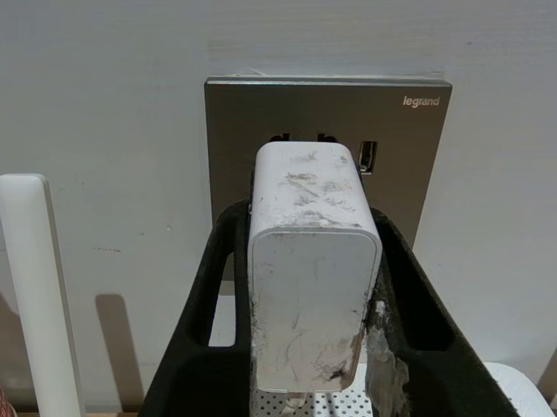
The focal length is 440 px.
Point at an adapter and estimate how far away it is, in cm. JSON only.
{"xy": [314, 269], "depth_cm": 10.0}
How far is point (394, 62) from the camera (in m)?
0.152
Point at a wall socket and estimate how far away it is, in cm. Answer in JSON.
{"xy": [325, 115], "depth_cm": 15.1}
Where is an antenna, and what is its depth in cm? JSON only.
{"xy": [36, 311], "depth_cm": 13.1}
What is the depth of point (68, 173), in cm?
17.3
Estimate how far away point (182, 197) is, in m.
0.179
